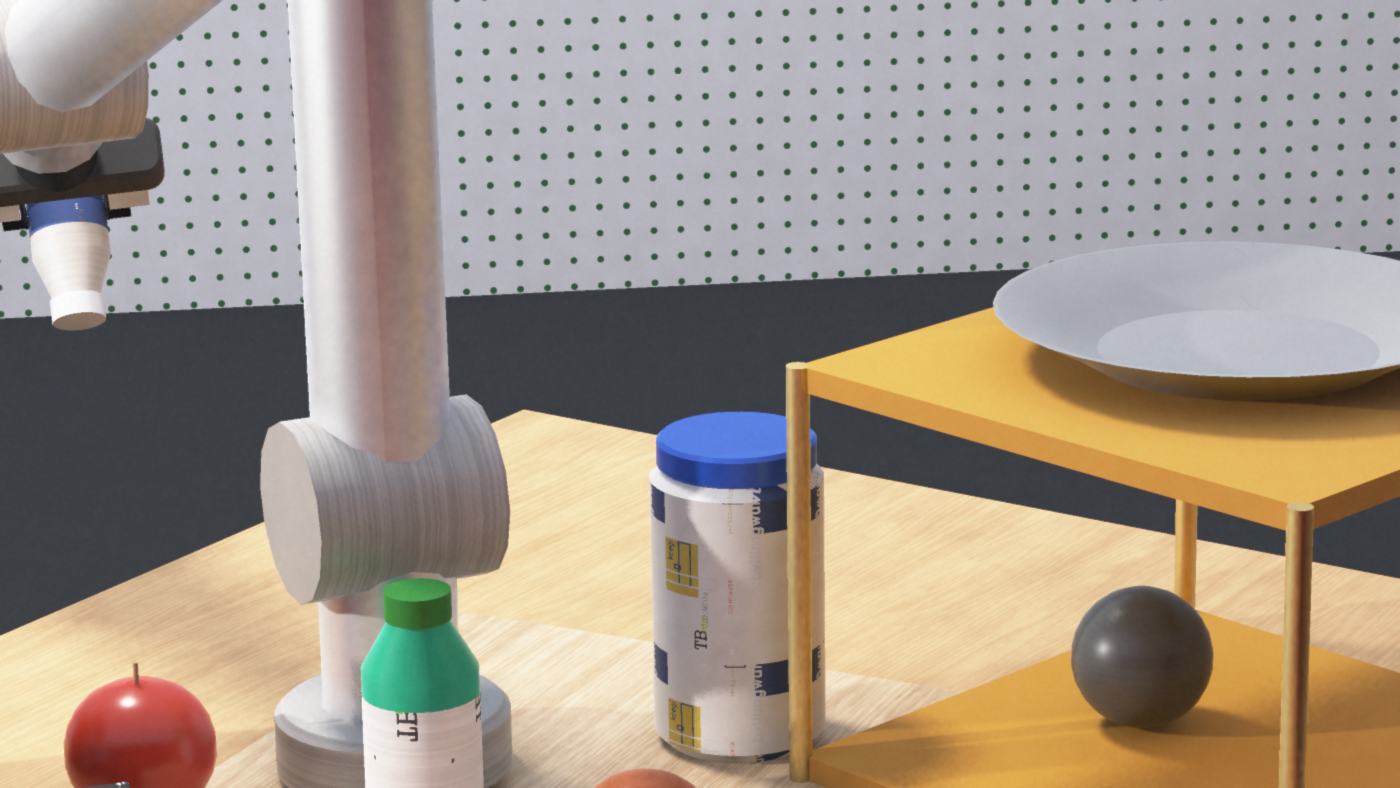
From where the camera stands, is the plate at column 1216, row 317 or the spot at pixel column 985, row 214 closer? Answer: The plate at column 1216, row 317 is nearer the lens.
Less than 4 m between the lens and the ball at column 1142, row 656? Answer: Yes.
How far from the plate at column 1216, row 317 is the bottle at column 421, row 694? A rough figure will do. Answer: I get 0.4 m.
Compute the depth difference, the spot at pixel column 525, row 274 minus the bottle at column 421, row 694. A rough figure will do. Answer: 3.5 m behind.
The spot at pixel column 322, row 155 closer than 0.9 m to the lens? Answer: No.
